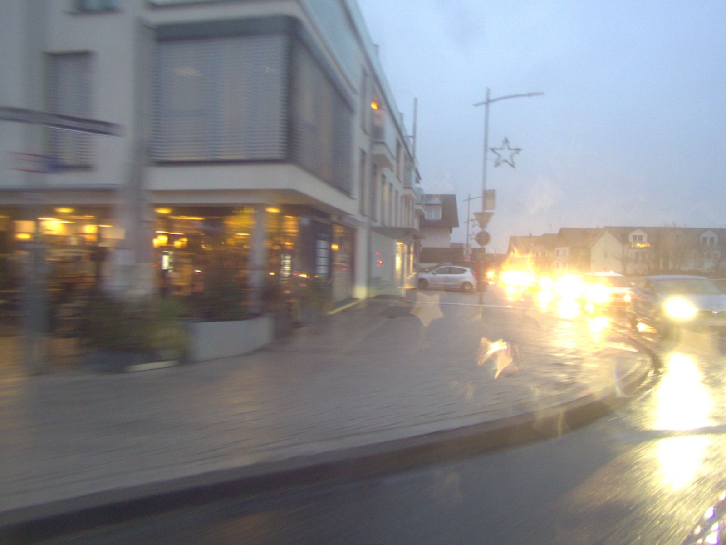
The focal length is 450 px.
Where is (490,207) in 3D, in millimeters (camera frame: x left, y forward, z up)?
(-5174, 18140, 2542)

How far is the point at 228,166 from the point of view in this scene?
8856mm

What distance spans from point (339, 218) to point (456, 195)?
46.1 m

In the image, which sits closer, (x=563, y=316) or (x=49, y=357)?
(x=49, y=357)

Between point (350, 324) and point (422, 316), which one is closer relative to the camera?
point (350, 324)

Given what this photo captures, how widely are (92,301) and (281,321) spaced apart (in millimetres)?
4133

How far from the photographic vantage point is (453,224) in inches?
2079

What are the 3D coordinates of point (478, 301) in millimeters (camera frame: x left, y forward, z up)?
(-4775, 18561, -1159)

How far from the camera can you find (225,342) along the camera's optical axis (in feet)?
23.3

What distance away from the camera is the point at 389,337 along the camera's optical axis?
30.3 feet

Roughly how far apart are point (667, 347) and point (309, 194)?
828 cm

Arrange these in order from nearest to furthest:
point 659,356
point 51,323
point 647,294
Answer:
point 51,323 → point 659,356 → point 647,294

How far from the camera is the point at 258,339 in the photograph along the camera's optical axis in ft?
27.0

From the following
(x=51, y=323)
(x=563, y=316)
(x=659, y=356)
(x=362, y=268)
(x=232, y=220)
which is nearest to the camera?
(x=51, y=323)

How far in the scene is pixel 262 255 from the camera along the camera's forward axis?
9.27 m

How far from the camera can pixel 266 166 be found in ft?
28.5

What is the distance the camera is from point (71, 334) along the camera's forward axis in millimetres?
6082

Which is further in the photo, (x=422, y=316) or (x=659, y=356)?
(x=422, y=316)

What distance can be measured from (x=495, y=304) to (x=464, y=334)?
8.56 m

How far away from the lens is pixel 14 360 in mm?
6019

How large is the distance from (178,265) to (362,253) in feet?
26.5

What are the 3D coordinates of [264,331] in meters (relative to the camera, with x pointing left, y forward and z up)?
(1.85, 8.60, -1.06)

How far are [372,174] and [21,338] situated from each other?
13706mm
